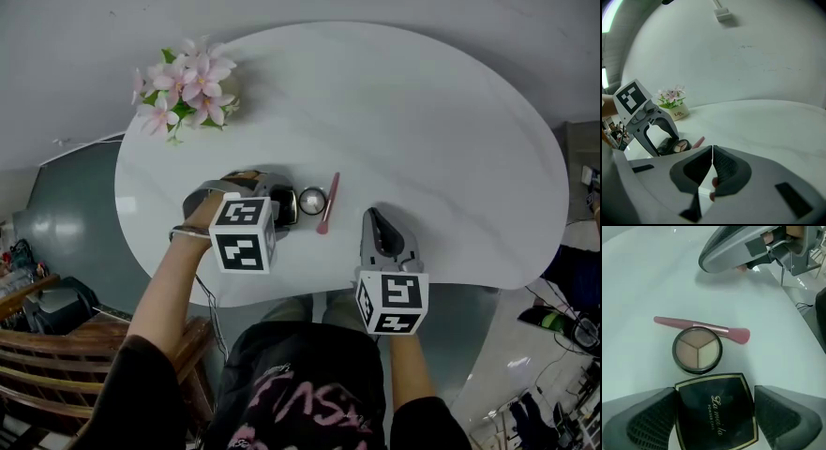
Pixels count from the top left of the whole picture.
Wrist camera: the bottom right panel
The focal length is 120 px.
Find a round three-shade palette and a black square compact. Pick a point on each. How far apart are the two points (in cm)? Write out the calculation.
Round three-shade palette: at (697, 349), depth ~ 11.3 cm
Black square compact: at (716, 413), depth ~ 8.2 cm
Offset across the image ~ 4.9 cm
Depth offset = 11.3 - 8.2 = 3.1 cm
Distance = sqrt(offset across the image**2 + depth offset**2) = sqrt(4.9**2 + 3.1**2) = 5.8 cm
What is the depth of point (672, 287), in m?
0.18
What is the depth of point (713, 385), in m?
0.09
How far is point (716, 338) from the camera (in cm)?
12.0
